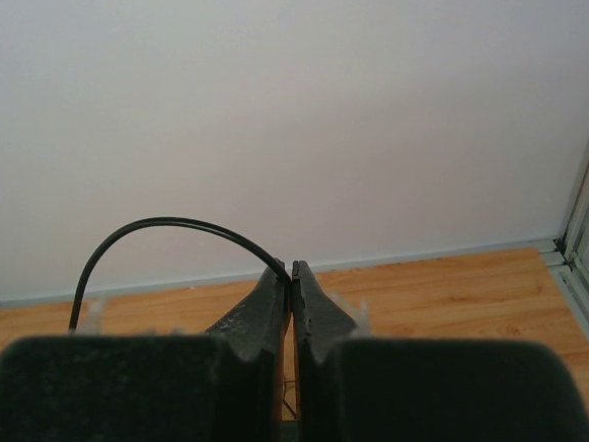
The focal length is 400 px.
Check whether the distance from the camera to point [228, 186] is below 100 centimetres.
Yes.
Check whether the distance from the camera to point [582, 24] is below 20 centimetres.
No.
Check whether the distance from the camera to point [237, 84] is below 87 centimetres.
Yes.
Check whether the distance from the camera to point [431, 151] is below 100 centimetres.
Yes.
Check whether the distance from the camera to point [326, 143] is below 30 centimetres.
No.
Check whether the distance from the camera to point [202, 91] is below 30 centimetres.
No.
